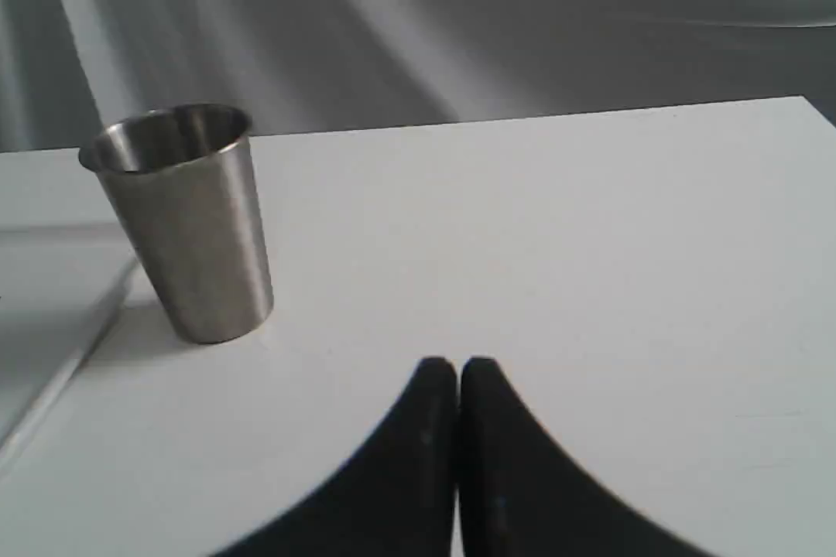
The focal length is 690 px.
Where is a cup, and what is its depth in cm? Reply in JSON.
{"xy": [197, 268], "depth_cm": 38.7}
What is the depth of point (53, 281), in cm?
47.6
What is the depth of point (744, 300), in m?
0.44
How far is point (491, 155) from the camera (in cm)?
64.0
